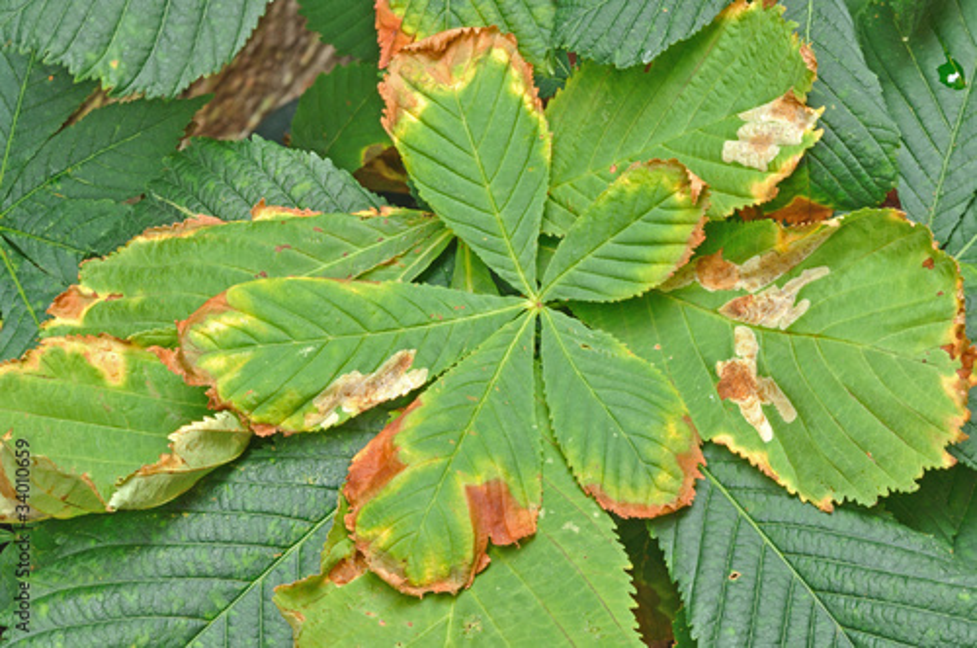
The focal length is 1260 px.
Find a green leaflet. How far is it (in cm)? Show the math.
Position in the image: (221, 266)
Endpoints: (53, 309), (432, 219)
Apparent size = √((432 − 53)² + (309 − 219)²) = 390 px
True size ≈ 13.0 cm
Depth = focal length × true size ÷ apparent size = 1260 × 13.0 ÷ 390 = 42.0 cm
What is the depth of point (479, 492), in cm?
38.6
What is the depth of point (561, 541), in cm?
39.5
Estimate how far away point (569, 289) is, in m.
0.411
